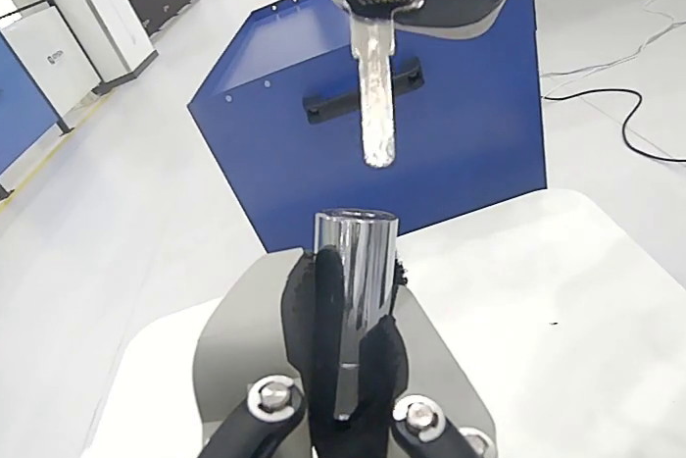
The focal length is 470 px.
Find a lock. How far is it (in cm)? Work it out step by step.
Pixel: (355, 264)
Edges: (344, 419), (357, 209)
Size in the image = sqrt((357 - 344)**2 + (419 - 209)**2) = 210 px
Real size ~ 5.2 cm
Depth = focal length * real size / size in the image = 470 * 5.2 / 210 = 11.6 cm
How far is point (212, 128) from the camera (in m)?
0.569
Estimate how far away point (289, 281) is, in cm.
10.8
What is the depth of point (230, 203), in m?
2.283
